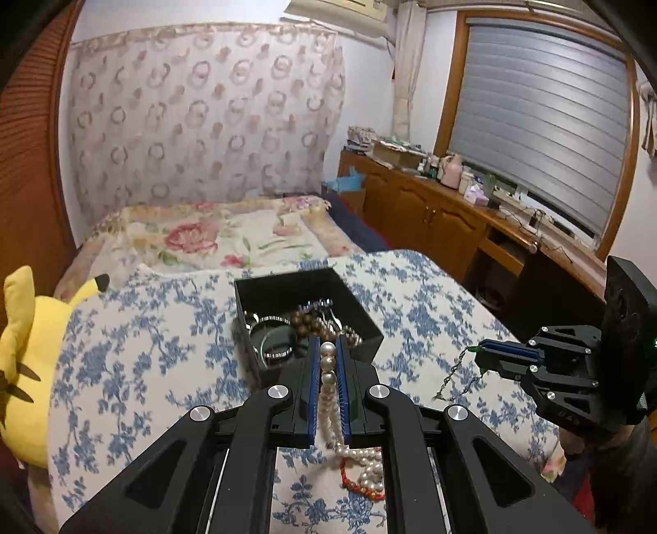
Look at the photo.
- camera to the floral pillow seen at column 214, row 238 distance pls
- 1.00 metres
- how far away is the point at column 236, row 83 from the camera in this shot
- 1.38 metres
- Could you figure out which of the wooden cabinet seen at column 444, row 214 and the point at column 339, row 184 is farther away?
- the point at column 339, row 184
- What distance separates the black open box seen at column 361, row 316 from the camera?
- 0.28 metres
- distance from camera to the point at column 492, row 270?
- 1.41 metres
- What depth does the camera see the point at column 398, row 243 at?
- 1.77 metres
